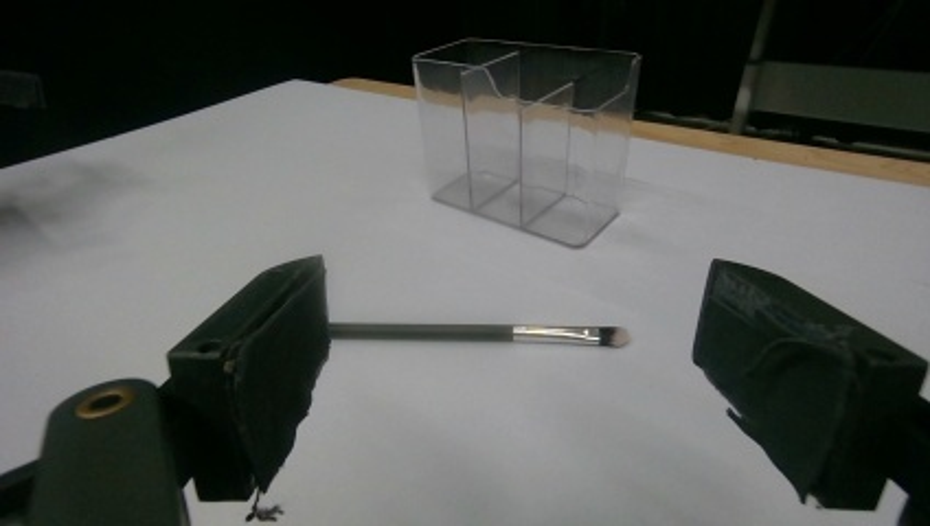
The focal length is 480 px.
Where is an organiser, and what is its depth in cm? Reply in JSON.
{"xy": [525, 104], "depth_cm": 26.1}
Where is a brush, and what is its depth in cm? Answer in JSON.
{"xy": [602, 336], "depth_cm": 22.8}
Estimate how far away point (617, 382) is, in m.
0.21
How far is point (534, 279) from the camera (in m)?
0.27
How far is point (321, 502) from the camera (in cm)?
17.2
